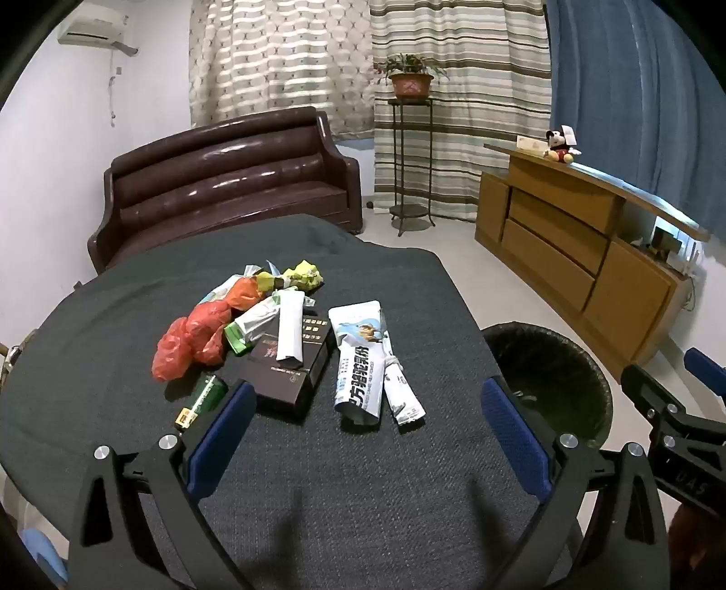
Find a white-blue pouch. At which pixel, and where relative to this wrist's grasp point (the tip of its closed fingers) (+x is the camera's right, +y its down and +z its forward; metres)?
(359, 359), offset (-0.006, 0.001, 0.053)

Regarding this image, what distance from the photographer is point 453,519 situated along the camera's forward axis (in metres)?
0.112

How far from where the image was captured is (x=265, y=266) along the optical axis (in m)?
0.367

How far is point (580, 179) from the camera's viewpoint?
74.4cm

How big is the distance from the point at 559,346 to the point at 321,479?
38.9cm

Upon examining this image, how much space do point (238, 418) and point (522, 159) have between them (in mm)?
1420

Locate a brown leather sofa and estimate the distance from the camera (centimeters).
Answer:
(227,182), 164.9 centimeters

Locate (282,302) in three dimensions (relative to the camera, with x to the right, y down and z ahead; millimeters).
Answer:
(-73, -3, 232)

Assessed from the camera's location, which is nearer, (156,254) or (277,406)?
(277,406)

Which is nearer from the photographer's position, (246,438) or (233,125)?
(246,438)

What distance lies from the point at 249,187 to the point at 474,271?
1.591 metres

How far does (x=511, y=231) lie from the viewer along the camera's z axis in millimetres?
1322

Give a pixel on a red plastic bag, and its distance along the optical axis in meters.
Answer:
(191, 341), 0.193 meters

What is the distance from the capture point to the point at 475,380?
190 millimetres

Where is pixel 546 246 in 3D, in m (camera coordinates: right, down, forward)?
(0.825, -0.272, 1.077)

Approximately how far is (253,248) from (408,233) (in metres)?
1.558

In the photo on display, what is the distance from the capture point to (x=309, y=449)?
0.505 feet

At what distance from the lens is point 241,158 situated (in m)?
1.684

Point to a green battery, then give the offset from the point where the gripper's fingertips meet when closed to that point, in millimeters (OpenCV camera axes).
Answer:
[204, 397], offset (-114, 30, 32)

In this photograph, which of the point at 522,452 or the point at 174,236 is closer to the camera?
the point at 522,452

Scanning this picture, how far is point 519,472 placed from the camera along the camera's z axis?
0.068m

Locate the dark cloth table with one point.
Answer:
(136, 409)

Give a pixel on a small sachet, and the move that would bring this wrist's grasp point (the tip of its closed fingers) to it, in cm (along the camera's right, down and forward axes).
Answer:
[402, 390], offset (2.3, 2.2, 4.5)
